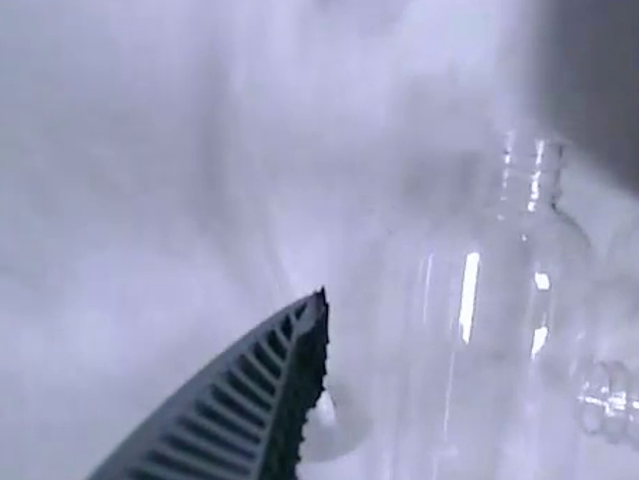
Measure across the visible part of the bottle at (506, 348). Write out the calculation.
Actual size ~ 4.6 cm
Edge pixels: (410, 336), (586, 358)
Apparent size = sqrt((586 - 410)**2 + (358 - 336)**2) = 177 px
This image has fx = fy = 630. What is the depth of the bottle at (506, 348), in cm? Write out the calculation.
Distance from the camera = focal length * actual size / apparent size = 630 * 4.6 / 177 = 16.4 cm
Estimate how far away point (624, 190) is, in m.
0.16
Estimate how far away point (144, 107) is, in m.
0.15
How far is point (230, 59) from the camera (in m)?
0.15
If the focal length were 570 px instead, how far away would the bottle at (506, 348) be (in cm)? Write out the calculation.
Distance from the camera = focal length * actual size / apparent size = 570 * 4.6 / 177 = 14.8 cm
